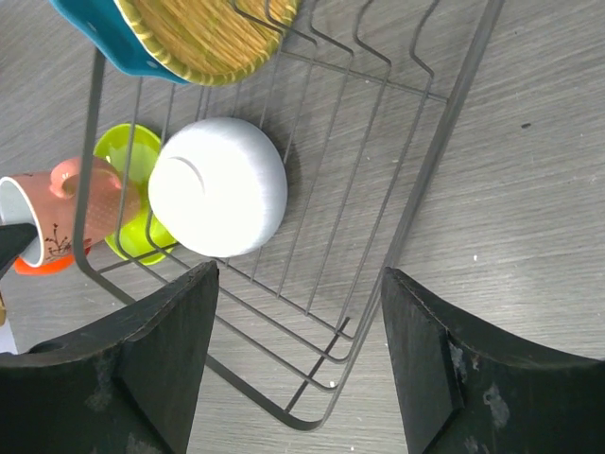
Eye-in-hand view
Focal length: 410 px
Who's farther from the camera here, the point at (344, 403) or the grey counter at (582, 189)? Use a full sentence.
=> Looking at the point at (344, 403) and the grey counter at (582, 189), the one further back is the point at (344, 403).
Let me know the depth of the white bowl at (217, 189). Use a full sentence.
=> The camera sees the white bowl at (217, 189) at a depth of 11.6 inches.
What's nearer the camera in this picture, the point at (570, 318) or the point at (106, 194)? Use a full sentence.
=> The nearer to the camera, of the point at (570, 318) and the point at (106, 194), is the point at (570, 318).
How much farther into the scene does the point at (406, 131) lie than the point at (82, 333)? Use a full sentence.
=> Measured from the camera, the point at (406, 131) sits behind the point at (82, 333) by 8.5 inches.
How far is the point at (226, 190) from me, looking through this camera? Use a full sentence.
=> The camera is separated from the point at (226, 190) by 11.6 inches.
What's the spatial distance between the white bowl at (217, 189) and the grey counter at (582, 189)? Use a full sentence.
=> distance from the white bowl at (217, 189) to the grey counter at (582, 189) is roughly 9.4 inches
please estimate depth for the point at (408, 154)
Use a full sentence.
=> Along the camera's viewing axis, the point at (408, 154) is 11.9 inches out.
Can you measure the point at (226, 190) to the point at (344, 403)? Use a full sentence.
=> The 3D distance between the point at (226, 190) and the point at (344, 403) comes to 8.6 inches.
